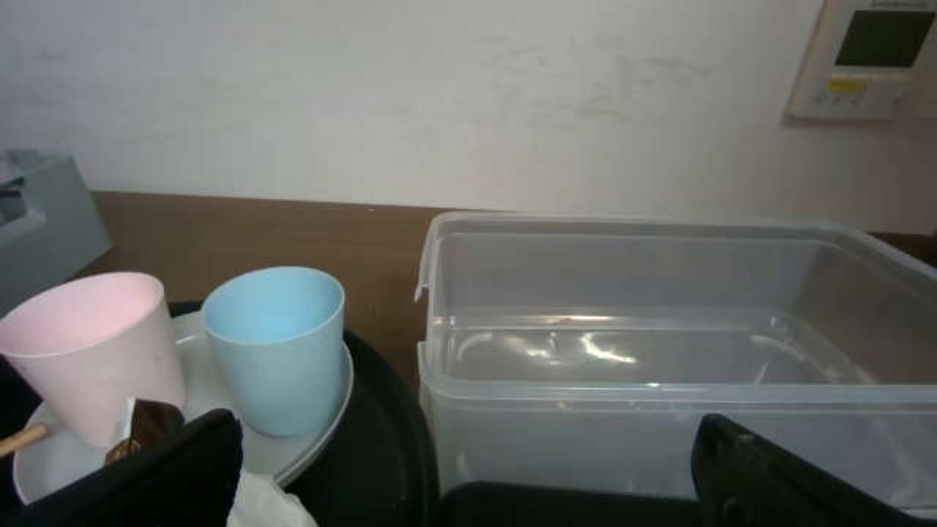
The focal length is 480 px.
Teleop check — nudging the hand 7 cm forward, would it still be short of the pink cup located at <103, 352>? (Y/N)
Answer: Y
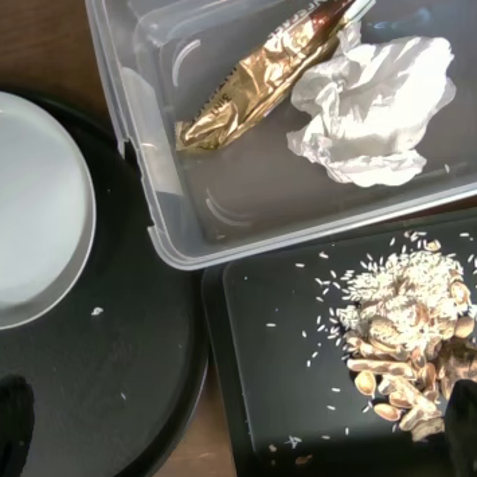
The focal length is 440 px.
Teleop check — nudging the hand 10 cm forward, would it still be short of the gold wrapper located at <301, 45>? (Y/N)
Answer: Y
